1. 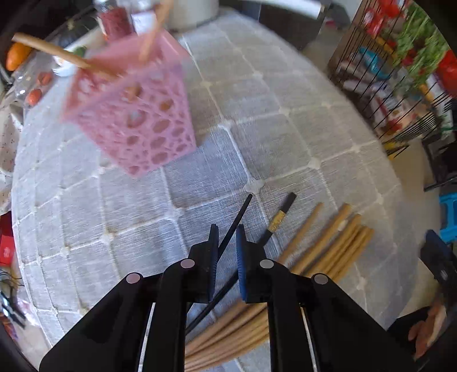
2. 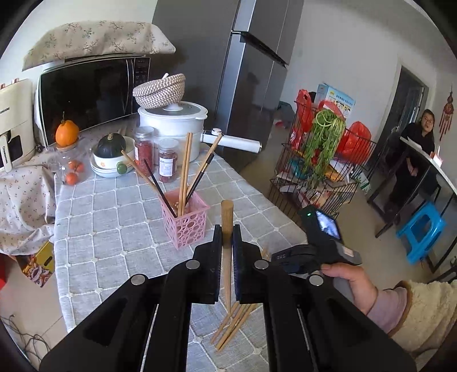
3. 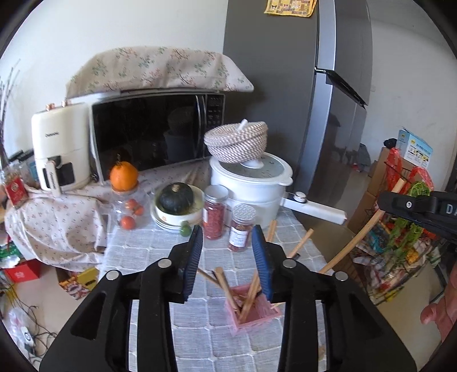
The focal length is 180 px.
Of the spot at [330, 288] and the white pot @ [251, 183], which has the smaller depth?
The spot at [330, 288], I think.

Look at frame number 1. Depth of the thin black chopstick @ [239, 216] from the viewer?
Around 146 mm.

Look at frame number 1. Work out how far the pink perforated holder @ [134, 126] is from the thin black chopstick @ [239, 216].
It comes to 106 mm.

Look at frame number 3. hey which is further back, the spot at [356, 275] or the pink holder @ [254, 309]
Looks like the spot at [356, 275].

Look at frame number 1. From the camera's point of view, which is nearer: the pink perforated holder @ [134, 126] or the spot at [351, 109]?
The closer one is the pink perforated holder @ [134, 126].

